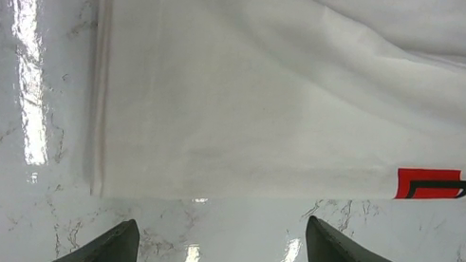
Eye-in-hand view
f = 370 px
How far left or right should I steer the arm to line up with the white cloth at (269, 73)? right by 2.9 centimetres
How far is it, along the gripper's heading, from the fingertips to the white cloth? 11.5 centimetres
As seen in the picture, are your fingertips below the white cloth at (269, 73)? yes
